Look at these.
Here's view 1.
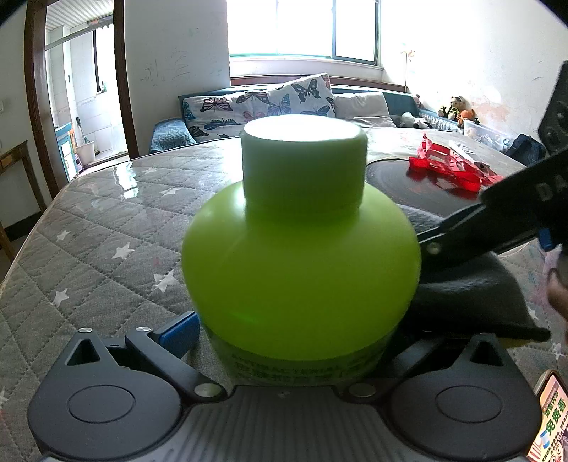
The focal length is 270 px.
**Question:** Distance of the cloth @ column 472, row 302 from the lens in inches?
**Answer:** About 3.5 inches

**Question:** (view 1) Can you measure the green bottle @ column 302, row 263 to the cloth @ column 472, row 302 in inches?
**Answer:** About 3.2 inches

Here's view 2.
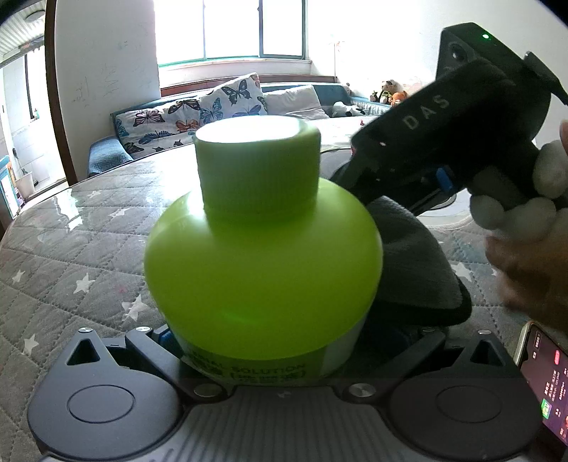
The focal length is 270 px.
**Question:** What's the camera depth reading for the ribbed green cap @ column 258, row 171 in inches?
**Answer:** About 2.2 inches

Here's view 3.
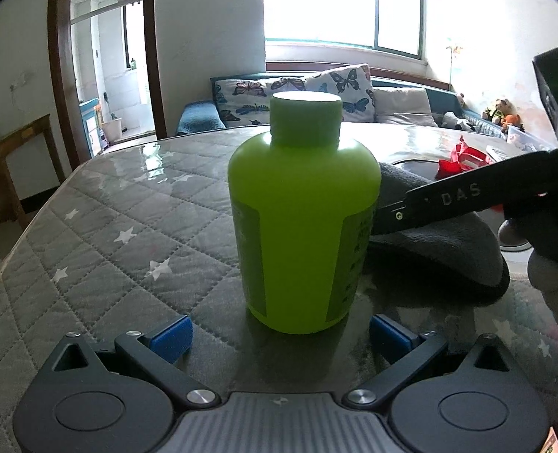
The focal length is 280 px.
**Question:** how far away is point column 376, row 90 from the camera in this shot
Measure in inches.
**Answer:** About 76.2 inches

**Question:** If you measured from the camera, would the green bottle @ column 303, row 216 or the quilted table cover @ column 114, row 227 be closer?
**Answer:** The green bottle

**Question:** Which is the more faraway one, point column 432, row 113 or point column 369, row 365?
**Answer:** Point column 432, row 113

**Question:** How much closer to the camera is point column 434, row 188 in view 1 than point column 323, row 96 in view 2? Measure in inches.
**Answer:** 81.0 inches

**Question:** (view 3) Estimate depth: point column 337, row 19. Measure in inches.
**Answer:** About 93.6 inches

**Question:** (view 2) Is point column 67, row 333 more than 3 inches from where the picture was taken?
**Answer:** Yes

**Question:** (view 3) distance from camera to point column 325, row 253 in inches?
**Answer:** About 4.6 inches

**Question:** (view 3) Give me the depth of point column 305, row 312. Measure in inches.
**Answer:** About 5.5 inches

